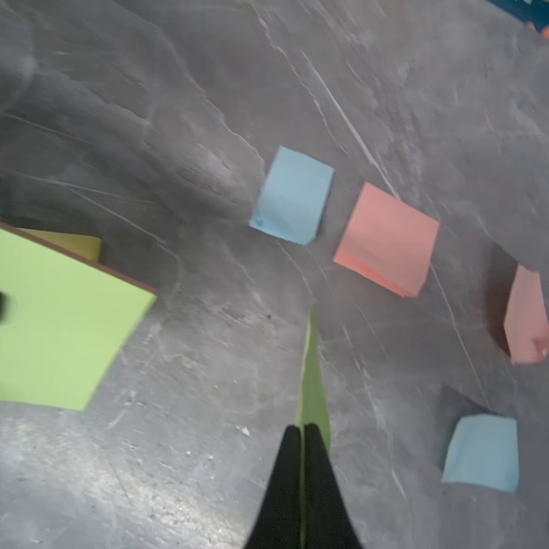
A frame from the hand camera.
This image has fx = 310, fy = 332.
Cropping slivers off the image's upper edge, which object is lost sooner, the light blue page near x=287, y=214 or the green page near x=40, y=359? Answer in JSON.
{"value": "the light blue page"}
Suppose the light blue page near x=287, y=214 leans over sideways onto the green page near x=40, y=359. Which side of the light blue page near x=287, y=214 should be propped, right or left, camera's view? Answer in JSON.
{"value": "left"}
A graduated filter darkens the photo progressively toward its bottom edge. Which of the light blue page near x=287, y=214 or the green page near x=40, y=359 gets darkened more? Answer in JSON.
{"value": "the green page"}
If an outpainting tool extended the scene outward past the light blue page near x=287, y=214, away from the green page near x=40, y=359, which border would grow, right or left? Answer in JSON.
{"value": "right"}
